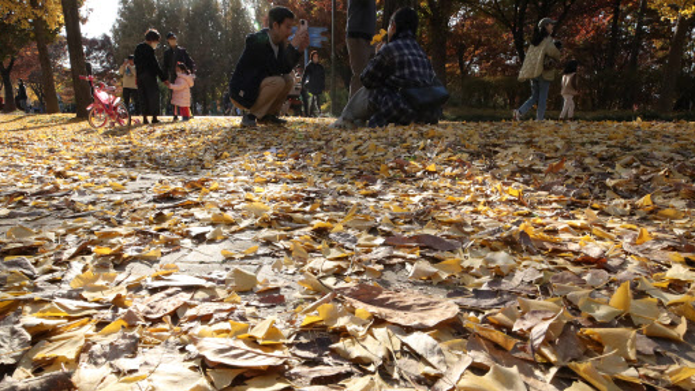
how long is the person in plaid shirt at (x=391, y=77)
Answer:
about 3.0 ft
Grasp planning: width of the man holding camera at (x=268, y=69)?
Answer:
about 1.7 ft
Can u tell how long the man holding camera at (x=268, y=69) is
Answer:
about 3.7 ft
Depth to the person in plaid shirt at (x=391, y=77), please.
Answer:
about 12.8 ft
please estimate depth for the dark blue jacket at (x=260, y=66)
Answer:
about 15.5 ft
